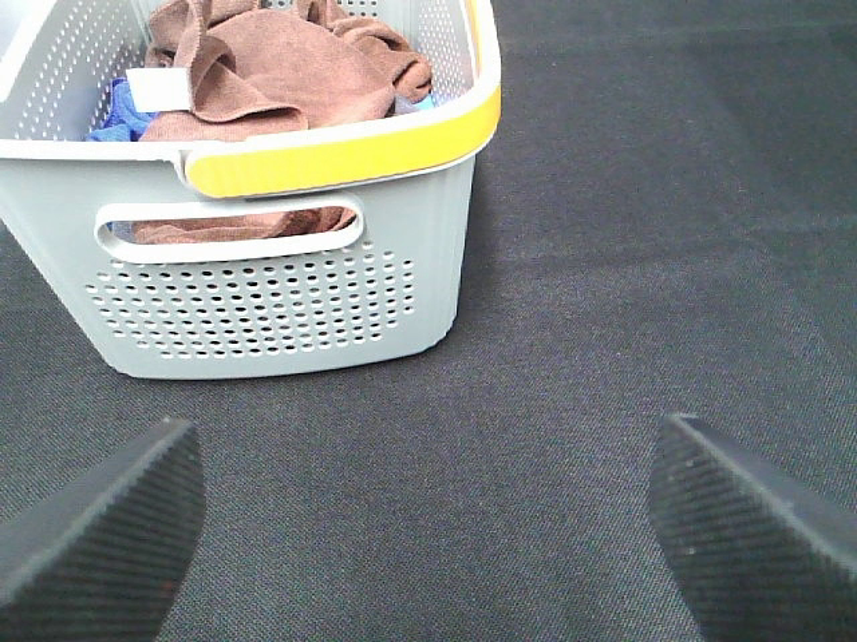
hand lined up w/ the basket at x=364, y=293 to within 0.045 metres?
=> No.
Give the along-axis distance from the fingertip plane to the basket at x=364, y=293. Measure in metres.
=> Close to 0.235 metres.
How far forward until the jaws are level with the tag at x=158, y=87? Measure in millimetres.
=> Estimated 340 millimetres.
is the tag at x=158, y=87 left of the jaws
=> Yes.
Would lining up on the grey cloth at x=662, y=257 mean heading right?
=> Yes.
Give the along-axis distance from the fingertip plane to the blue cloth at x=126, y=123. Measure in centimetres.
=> 37.9 centimetres in the pointing direction.
